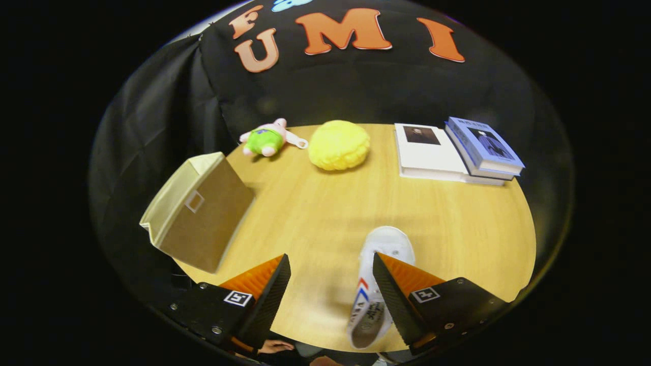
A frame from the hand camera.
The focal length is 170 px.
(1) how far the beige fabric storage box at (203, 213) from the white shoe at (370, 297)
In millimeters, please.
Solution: Roughly 336 mm.
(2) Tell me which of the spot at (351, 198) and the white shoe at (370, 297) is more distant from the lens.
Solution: The spot at (351, 198).
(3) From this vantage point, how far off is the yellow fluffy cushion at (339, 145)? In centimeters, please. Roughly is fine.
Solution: Roughly 36 cm.
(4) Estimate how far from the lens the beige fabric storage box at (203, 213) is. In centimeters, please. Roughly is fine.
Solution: Roughly 26 cm.
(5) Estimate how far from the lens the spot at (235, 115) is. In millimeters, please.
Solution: Roughly 861 mm.
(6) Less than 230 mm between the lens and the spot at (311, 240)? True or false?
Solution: False.
